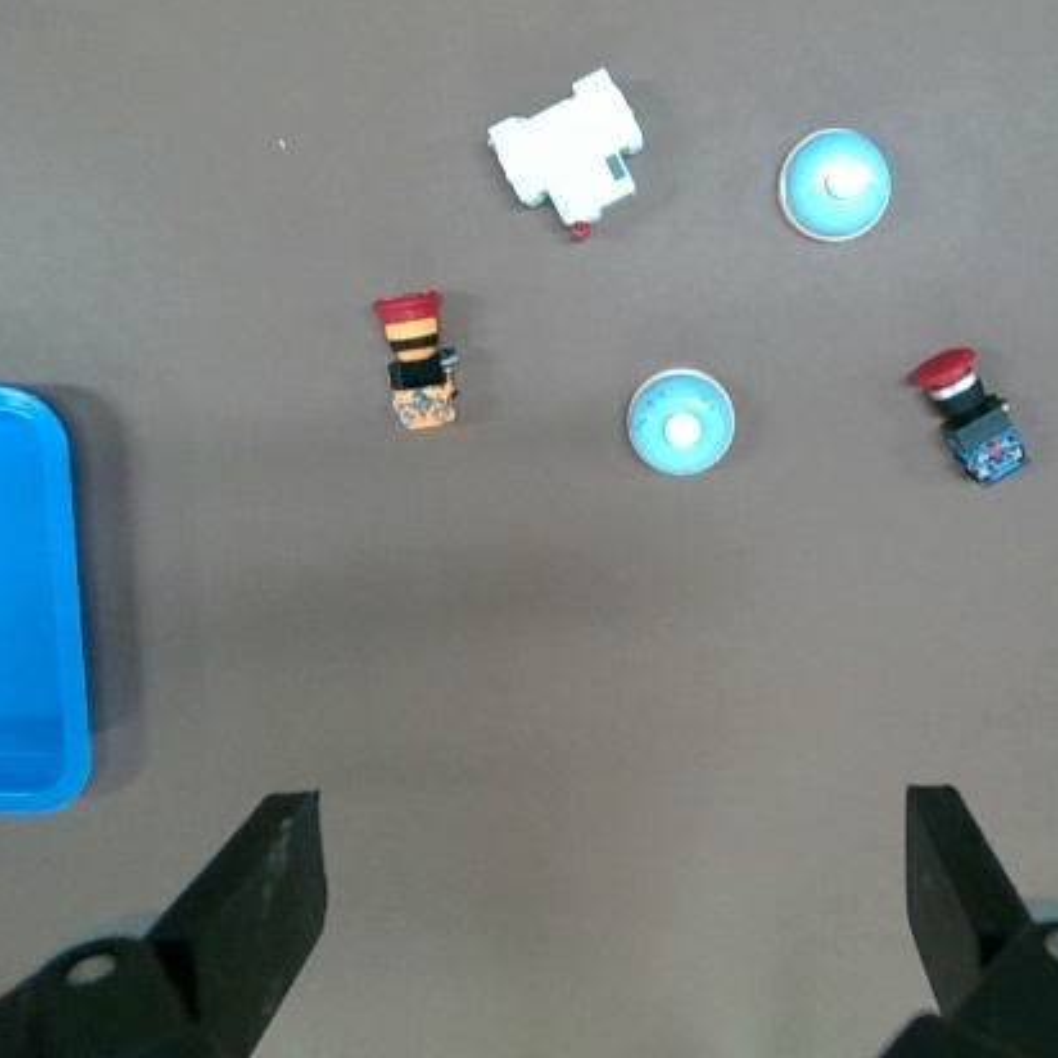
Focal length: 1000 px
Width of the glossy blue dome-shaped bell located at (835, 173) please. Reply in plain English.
A grasp on the glossy blue dome-shaped bell located at (835, 173) requires a jaw opening of about 6.0 cm.
